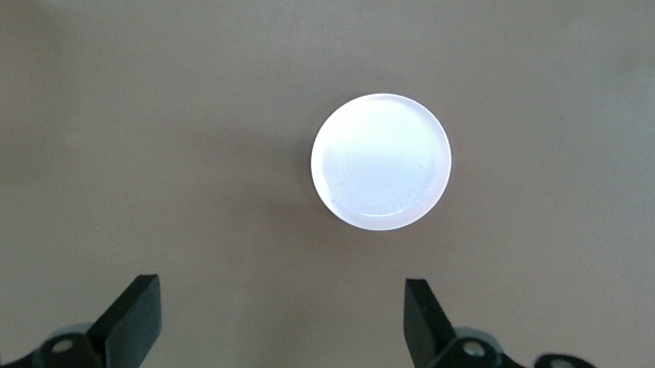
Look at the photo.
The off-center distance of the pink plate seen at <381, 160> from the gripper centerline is 10.7 centimeters right.
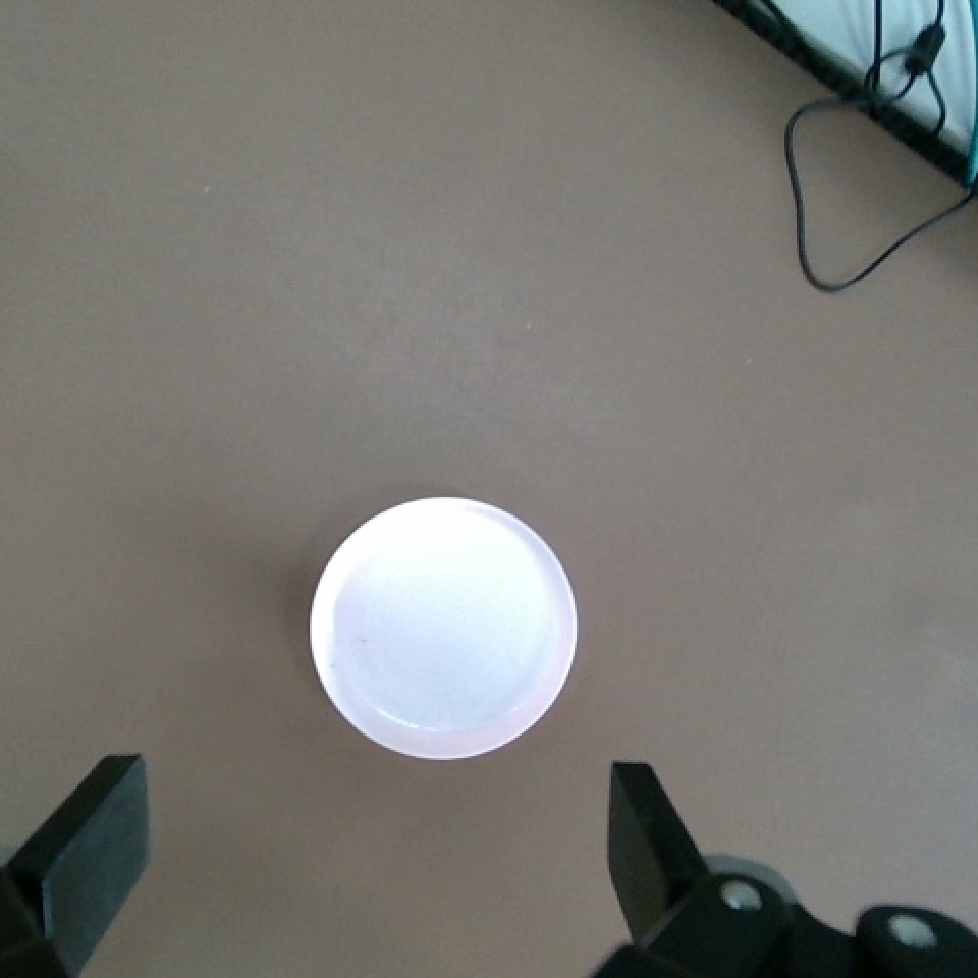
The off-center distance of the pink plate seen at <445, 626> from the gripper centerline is 2.0 centimeters right.
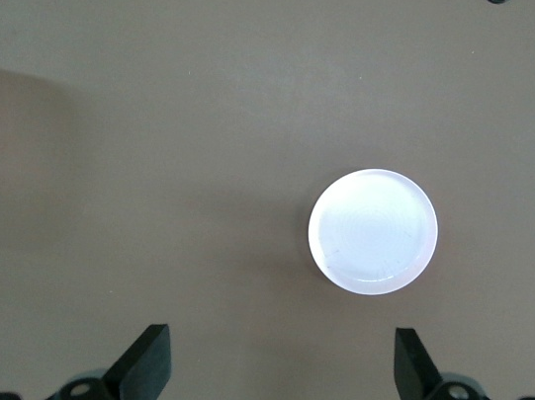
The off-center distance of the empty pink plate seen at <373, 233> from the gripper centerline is 10.7 centimeters right.
